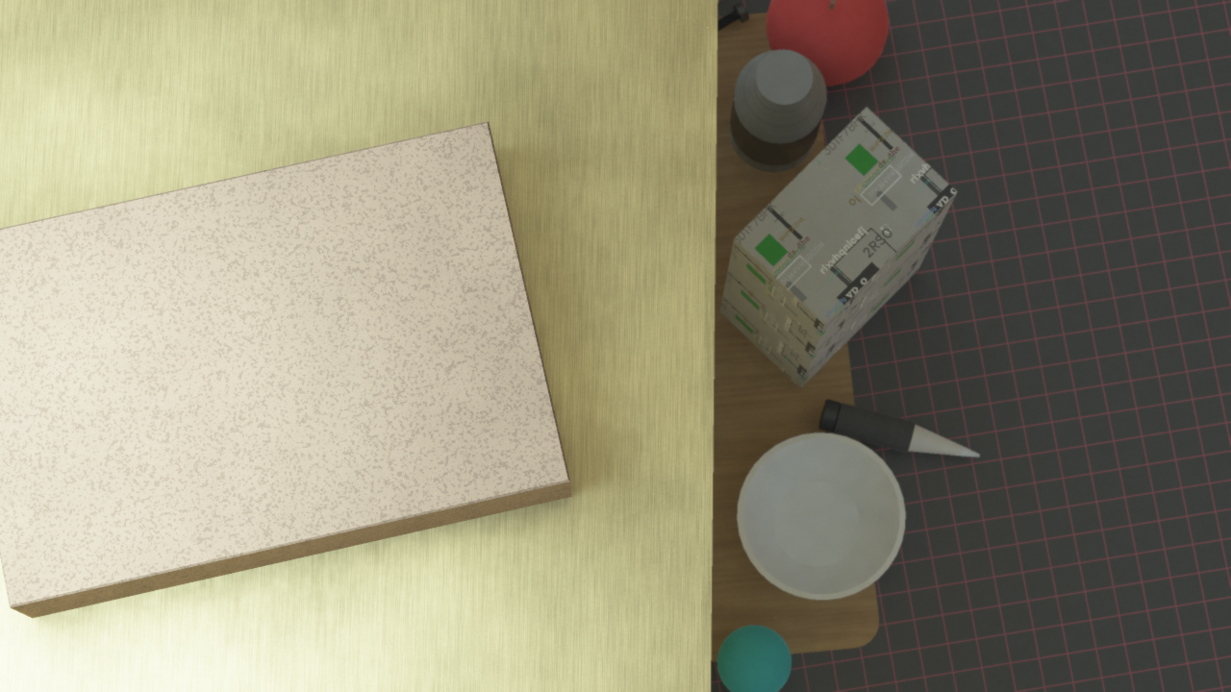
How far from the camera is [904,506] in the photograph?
1514mm

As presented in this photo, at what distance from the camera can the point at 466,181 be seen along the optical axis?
1.09 m

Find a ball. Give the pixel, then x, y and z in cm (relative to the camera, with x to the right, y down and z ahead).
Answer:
[754, 660], at (7.3, 16.6, 149.6)

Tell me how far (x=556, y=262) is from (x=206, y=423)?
0.16m

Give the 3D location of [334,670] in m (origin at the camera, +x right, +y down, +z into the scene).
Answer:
(-0.109, 0.126, 1.101)

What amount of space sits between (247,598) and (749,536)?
0.47 meters

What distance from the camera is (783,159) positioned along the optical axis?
1.56 m

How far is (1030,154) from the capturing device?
1589 millimetres

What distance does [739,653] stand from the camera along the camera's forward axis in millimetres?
1499

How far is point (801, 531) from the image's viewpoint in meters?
1.54

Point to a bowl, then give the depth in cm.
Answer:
(821, 516), 154.6 cm

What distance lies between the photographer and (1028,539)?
154.9 cm

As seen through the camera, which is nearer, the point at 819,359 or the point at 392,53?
the point at 392,53

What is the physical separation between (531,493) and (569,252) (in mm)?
109

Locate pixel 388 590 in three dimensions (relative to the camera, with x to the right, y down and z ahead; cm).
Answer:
(-8.9, 9.6, 110.7)

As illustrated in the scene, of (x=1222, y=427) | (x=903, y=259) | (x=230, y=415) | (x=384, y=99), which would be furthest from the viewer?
(x=1222, y=427)

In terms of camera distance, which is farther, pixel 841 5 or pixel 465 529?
pixel 841 5

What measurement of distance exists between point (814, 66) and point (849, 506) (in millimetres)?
240

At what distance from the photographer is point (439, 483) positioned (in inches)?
42.14
